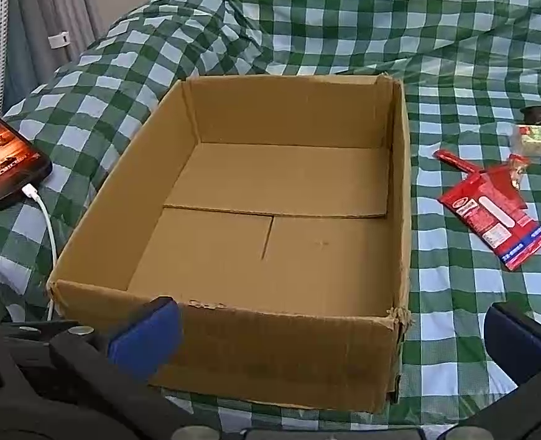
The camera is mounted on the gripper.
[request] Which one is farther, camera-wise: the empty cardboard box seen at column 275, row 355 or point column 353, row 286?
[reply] point column 353, row 286
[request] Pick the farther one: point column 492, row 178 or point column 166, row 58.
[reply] point column 166, row 58
